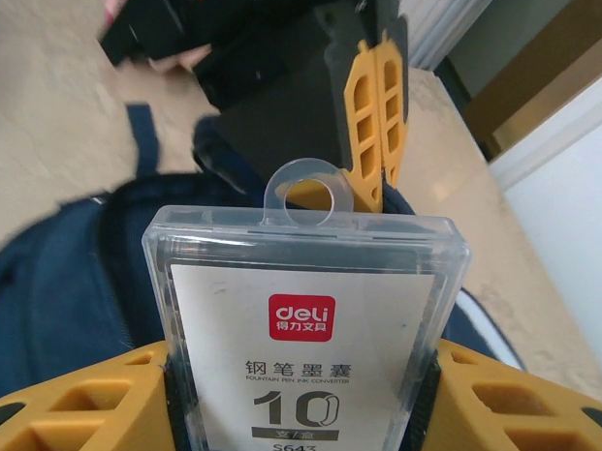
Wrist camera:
Pixel (x=427, y=388) is how far from the camera? Give it in m. Format: JSON
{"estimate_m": 0.083}

Pixel (x=146, y=176) is how far from the camera? Give it in m. Format: JSON
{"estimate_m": 0.239}

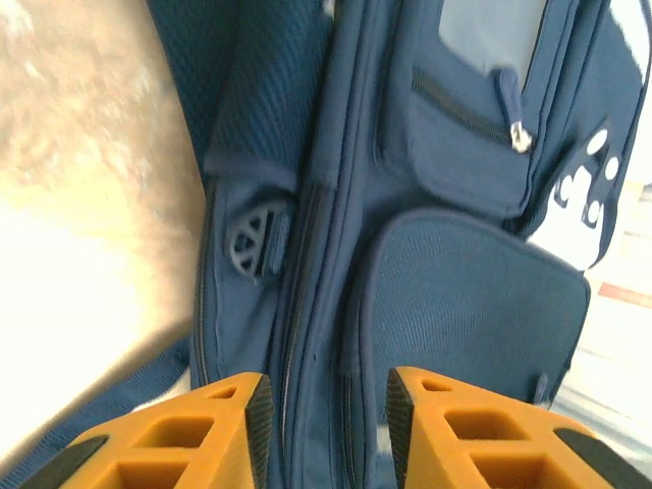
Pixel (x=142, y=33) is how far from the camera? Give it in m. Format: JSON
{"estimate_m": 0.150}

Pixel (x=647, y=247) is how far from the camera? Give it in m. Format: JSON
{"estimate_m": 0.705}

